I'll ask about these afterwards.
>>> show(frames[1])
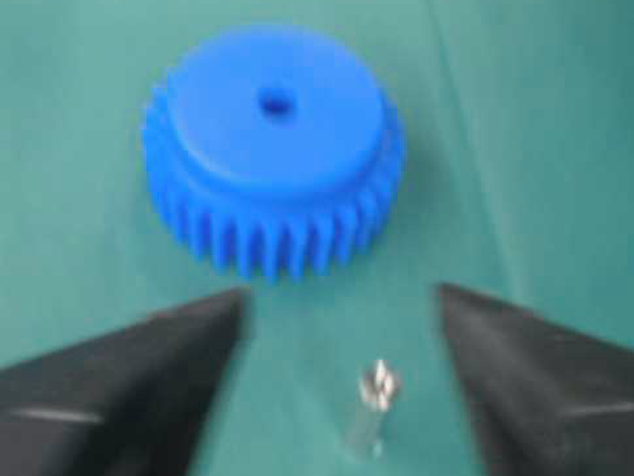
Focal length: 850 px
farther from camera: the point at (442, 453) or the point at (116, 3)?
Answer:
the point at (116, 3)
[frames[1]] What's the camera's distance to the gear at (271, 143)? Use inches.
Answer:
10.5 inches
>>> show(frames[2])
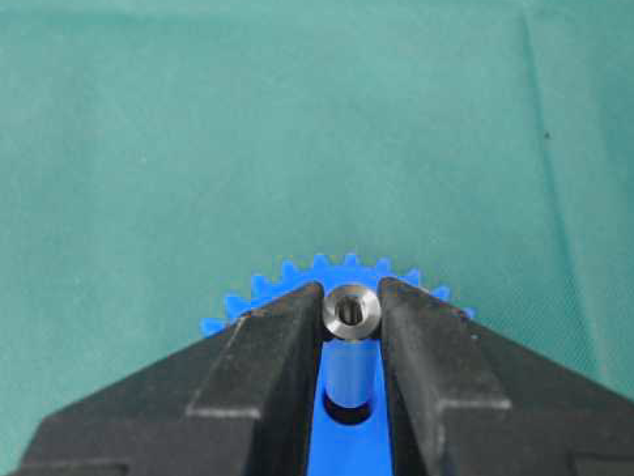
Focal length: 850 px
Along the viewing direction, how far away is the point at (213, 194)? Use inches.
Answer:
10.0 inches
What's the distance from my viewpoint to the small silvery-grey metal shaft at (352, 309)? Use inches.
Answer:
6.3 inches
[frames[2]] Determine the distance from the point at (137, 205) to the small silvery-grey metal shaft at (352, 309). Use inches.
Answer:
4.4 inches
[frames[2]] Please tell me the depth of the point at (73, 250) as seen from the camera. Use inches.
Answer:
9.7 inches
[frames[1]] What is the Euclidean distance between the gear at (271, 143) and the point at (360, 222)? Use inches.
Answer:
1.5 inches
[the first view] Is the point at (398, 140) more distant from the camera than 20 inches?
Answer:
no
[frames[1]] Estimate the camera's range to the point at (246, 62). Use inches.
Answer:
11.1 inches
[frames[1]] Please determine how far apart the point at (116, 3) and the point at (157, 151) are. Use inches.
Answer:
4.2 inches
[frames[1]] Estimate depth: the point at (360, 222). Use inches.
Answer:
10.9 inches
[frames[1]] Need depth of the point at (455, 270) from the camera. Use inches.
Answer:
11.5 inches
